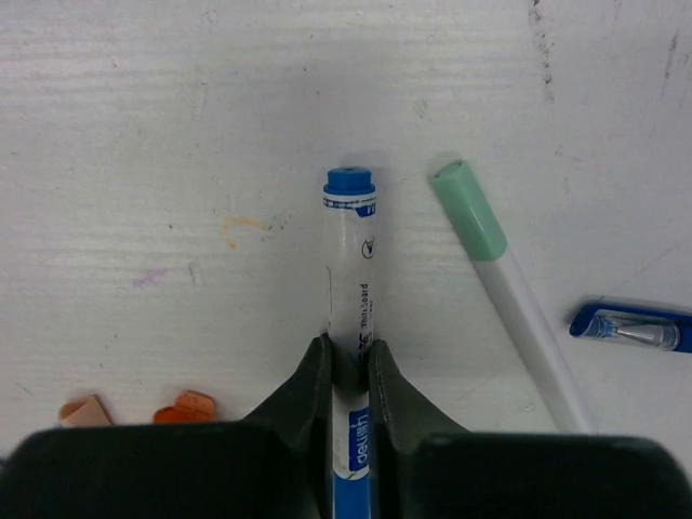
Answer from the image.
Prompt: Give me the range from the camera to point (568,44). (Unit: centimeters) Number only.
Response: 11.8

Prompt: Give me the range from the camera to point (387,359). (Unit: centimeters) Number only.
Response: 11.9

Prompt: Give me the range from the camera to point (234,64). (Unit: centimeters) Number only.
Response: 11.7

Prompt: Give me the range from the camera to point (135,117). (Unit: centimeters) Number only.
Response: 12.2

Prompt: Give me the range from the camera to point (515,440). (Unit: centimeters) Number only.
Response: 3.3

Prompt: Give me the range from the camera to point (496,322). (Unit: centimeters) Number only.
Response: 15.0

